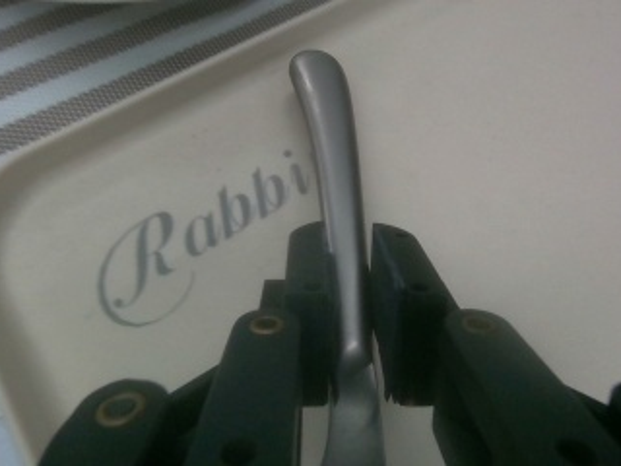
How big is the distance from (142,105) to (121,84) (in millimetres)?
25

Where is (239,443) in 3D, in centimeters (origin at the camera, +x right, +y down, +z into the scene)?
(-0.8, 2.4, 4.9)

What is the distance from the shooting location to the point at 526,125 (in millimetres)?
161

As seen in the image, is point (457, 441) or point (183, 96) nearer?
point (457, 441)

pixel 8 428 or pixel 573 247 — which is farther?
pixel 573 247

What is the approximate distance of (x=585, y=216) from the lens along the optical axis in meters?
0.149

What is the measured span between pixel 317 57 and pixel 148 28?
3.21 inches

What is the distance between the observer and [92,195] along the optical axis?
140 mm

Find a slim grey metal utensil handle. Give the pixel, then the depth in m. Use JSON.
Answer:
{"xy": [330, 146], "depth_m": 0.114}

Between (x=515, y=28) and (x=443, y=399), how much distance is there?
16.9cm

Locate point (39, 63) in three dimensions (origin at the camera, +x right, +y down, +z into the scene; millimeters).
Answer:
(-104, -65, 160)

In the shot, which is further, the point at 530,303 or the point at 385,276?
the point at 530,303

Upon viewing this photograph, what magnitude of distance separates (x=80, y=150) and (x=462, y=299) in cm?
13.6

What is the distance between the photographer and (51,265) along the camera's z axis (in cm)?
13.1

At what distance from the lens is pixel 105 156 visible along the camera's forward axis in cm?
14.4

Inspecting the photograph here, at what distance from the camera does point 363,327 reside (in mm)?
90

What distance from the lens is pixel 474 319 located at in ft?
0.240

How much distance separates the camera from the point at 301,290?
0.078 m
